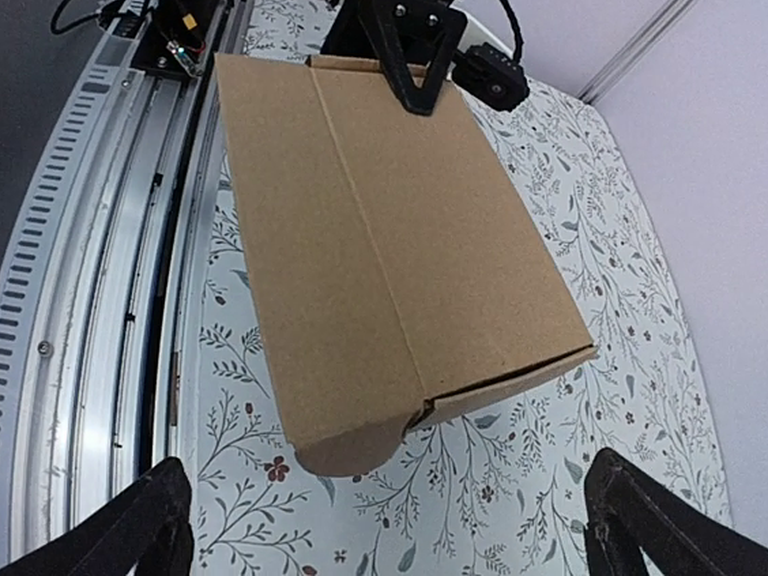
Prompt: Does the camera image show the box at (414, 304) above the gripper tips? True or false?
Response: True

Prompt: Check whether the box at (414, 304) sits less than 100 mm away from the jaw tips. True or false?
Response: True

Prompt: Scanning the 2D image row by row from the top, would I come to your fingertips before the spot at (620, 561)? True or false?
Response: True

